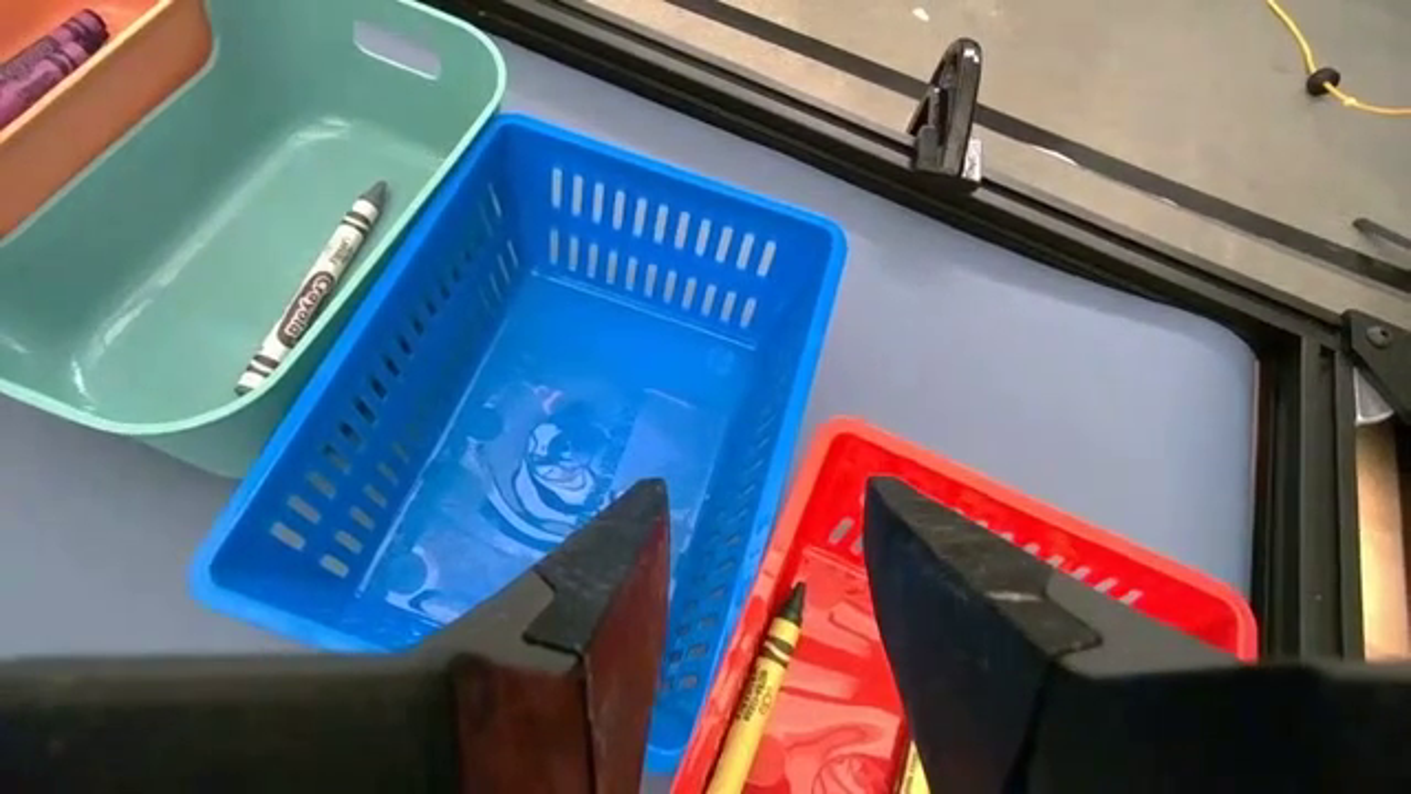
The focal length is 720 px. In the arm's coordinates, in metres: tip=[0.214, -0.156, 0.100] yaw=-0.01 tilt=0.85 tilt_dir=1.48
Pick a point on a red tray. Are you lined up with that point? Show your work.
Red tray: pixel (838, 680)
Going straight down, the gripper lands at: (728, 596)
Offset right in the image ≈ 0.038 m
Offset up in the image ≈ -0.012 m
Image right, in the arm's axes = (cos(yaw), sin(yaw)) = (cos(-0.01), sin(-0.01)) = (1.000, -0.010)
Image up, in the arm's axes = (-sin(yaw), cos(yaw)) = (0.010, 1.000)
Move = offset right × image right + offset up × image up = 0.038 × (1.000, -0.010) + (-0.012) × (0.010, 1.000) = (0.038, -0.012) m
Target = tip + move = (0.214, -0.156) + (0.038, -0.012) = (0.252, -0.168) m
Length of the move = √(0.038² + (-0.012)²) = 0.040 m
Lined up (within 0.02 m)? 0.040 ≥ 0.02, so no
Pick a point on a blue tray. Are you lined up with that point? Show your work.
Blue tray: pixel (532, 420)
Going straight down, the gripper lands at: (728, 596)
Offset right in the image ≈ -0.056 m
Offset up in the image ≈ 0.064 m
Image right, in the arm's axes = (cos(yaw), sin(yaw)) = (cos(-0.01), sin(-0.01)) = (1.000, -0.010)
Image up, in the arm's axes = (-sin(yaw), cos(yaw)) = (0.010, 1.000)
Move = offset right × image right + offset up × image up = -0.056 × (1.000, -0.010) + 0.064 × (0.010, 1.000) = (-0.055, 0.065) m
Target = tip + move = (0.214, -0.156) + (-0.055, 0.065) = (0.159, -0.091) m
Length of the move = √((-0.055)² + 0.065²) = 0.085 m
Lined up (within 0.02 m)? 0.085 ≥ 0.02, so no
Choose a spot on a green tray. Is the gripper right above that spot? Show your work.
Green tray: pixel (267, 265)
Going straight down, the gripper lands at: (728, 596)
Offset right in the image ≈ -0.149 m
Offset up in the image ≈ 0.116 m
Image right, in the arm's axes = (cos(yaw), sin(yaw)) = (cos(-0.01), sin(-0.01)) = (1.000, -0.010)
Image up, in the arm's axes = (-sin(yaw), cos(yaw)) = (0.010, 1.000)
Move = offset right × image right + offset up × image up = -0.149 × (1.000, -0.010) + 0.116 × (0.010, 1.000) = (-0.148, 0.117) m
Target = tip + move = (0.214, -0.156) + (-0.148, 0.117) = (0.066, -0.039) m
Length of the move = √((-0.148)² + 0.117²) = 0.189 m
Lined up (within 0.02 m)? 0.189 ≥ 0.02, so no
